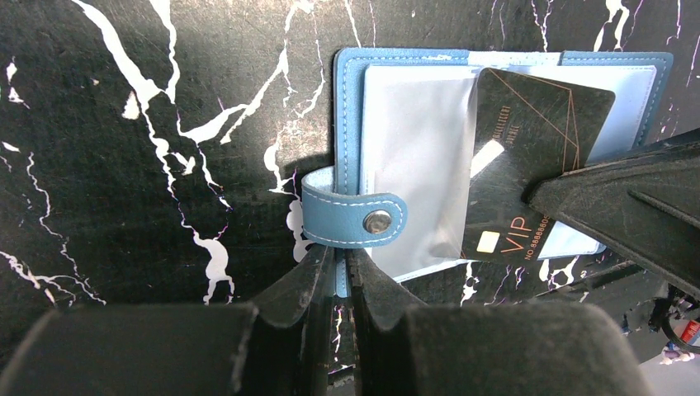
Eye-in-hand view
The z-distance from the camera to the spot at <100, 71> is 98 millimetres.
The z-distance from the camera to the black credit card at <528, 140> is 147 millimetres.
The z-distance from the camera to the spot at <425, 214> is 156 millimetres.
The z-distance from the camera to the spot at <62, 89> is 96 millimetres.
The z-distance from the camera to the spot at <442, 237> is 165 millimetres.
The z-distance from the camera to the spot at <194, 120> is 112 millimetres.
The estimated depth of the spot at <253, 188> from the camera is 128 millimetres.
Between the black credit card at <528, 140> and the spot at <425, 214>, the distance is 52 millimetres.
